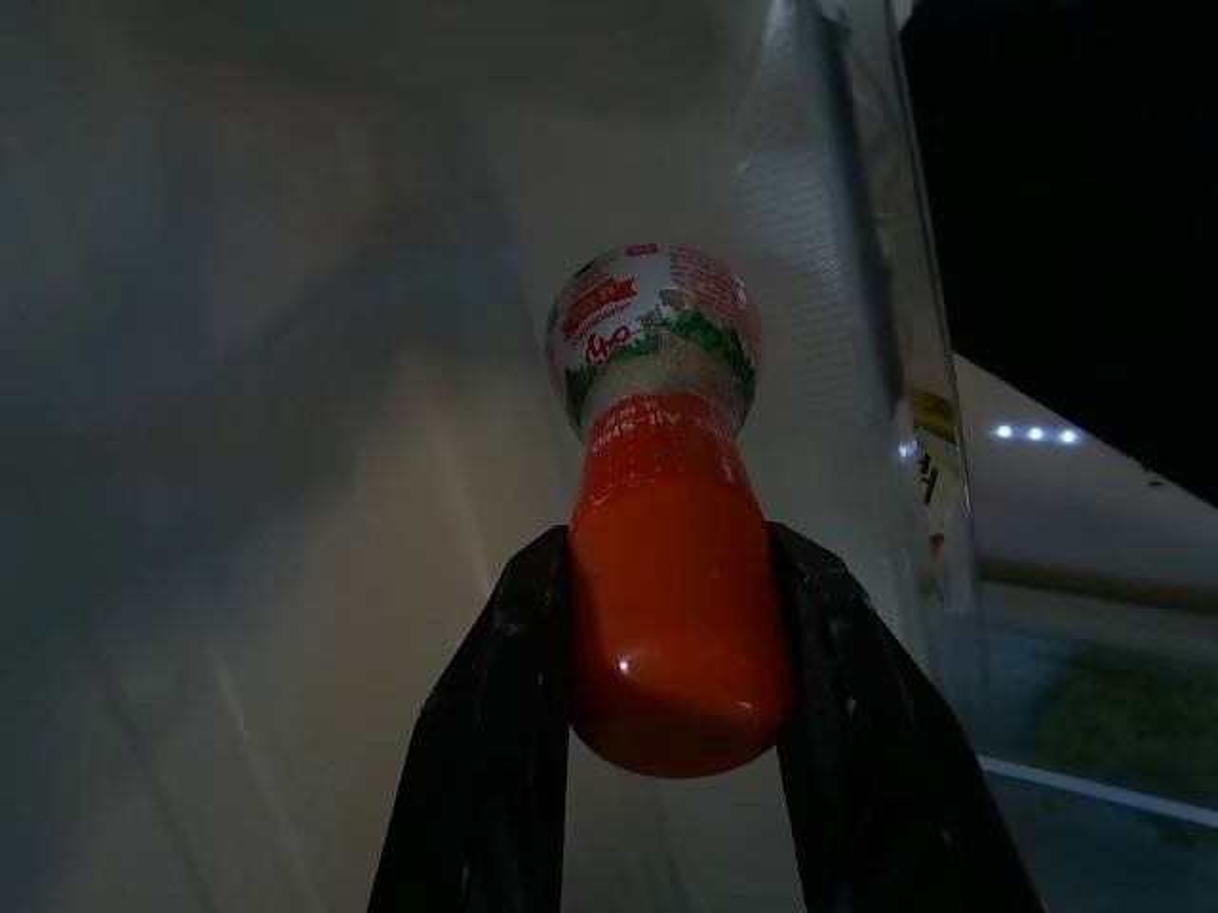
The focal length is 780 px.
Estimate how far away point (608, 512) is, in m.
0.094
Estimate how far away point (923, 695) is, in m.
0.073
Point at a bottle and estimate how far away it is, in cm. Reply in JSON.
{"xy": [678, 647], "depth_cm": 8.0}
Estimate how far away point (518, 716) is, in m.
0.070
